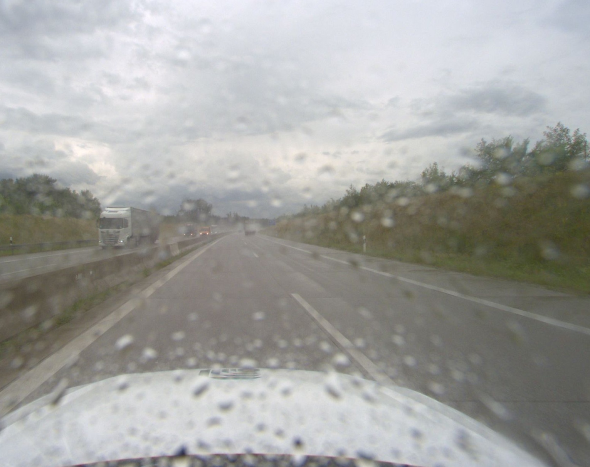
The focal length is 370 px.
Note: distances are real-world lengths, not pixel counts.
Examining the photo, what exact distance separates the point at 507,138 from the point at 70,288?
30.1 m

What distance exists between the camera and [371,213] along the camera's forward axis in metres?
45.6

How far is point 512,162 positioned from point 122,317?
2915 cm

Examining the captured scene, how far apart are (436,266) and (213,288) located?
966 cm

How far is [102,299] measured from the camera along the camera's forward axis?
24.2 feet

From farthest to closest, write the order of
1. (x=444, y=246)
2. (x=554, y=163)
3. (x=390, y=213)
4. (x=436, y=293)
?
(x=390, y=213) → (x=554, y=163) → (x=444, y=246) → (x=436, y=293)

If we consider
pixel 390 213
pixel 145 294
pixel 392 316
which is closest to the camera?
pixel 392 316

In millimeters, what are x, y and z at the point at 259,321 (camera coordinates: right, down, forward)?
(-619, 1366, 5931)

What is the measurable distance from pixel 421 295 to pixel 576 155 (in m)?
22.2

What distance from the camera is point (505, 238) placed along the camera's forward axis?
64.9 feet

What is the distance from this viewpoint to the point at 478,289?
9897 millimetres

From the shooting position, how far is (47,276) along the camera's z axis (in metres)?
6.81

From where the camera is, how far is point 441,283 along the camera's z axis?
10743mm

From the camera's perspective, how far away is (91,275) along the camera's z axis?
24.2 ft

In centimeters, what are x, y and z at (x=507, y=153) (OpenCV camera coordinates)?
(1427, -552, 2939)

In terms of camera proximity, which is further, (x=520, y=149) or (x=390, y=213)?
(x=390, y=213)

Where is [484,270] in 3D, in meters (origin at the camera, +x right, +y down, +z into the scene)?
(6.32, 1.25, 14.57)

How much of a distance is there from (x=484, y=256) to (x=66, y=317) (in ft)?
59.6

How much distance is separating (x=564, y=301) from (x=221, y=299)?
6753 mm

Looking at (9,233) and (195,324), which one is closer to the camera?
(195,324)

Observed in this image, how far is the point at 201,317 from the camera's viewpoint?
631 cm

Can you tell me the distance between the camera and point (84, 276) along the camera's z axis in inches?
288
